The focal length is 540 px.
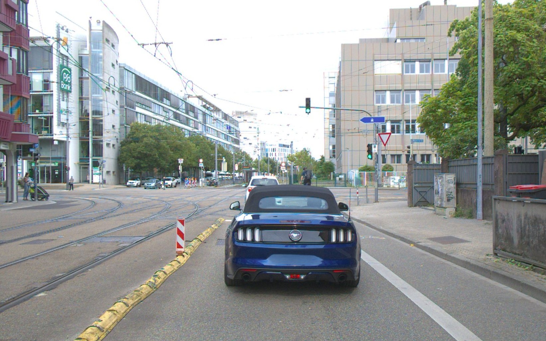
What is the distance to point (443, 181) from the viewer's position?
1799cm

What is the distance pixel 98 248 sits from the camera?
452 inches

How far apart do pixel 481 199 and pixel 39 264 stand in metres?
12.1

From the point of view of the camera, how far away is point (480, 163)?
15820 millimetres

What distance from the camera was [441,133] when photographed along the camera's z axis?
28.2 metres

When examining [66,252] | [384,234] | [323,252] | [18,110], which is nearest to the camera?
[323,252]

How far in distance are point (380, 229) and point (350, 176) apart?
209ft

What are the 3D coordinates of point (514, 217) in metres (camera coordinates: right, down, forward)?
(4.02, 0.74, 8.79)

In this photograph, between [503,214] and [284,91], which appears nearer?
[503,214]

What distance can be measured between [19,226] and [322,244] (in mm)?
14028

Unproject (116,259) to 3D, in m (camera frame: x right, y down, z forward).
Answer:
(-2.89, 1.57, 9.99)

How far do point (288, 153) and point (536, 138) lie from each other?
198 feet

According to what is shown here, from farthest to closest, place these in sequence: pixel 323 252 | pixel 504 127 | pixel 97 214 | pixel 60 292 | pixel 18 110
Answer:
1. pixel 18 110
2. pixel 504 127
3. pixel 97 214
4. pixel 60 292
5. pixel 323 252

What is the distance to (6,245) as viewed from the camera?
12.5 metres

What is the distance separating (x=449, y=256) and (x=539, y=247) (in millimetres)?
2421

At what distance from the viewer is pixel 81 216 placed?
21.1 meters

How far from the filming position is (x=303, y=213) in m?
7.09

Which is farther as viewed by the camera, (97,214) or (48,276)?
(97,214)

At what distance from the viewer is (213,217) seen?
65.1 ft

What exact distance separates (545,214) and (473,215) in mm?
9144

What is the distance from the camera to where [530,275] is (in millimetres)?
7658

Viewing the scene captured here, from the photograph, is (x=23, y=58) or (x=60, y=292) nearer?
(x=60, y=292)

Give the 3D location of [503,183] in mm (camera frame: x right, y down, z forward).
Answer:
(6378, 352, 14634)
